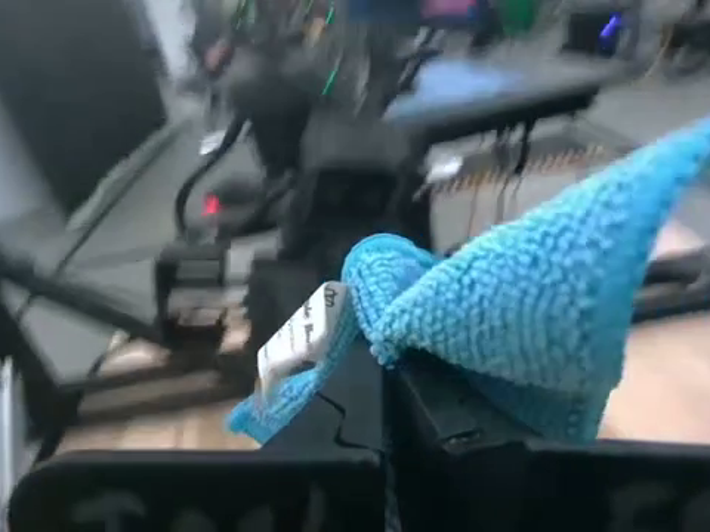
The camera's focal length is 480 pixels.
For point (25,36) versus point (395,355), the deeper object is point (25,36).
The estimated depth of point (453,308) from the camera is 8.7cm.
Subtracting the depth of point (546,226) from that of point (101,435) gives 41.0cm.
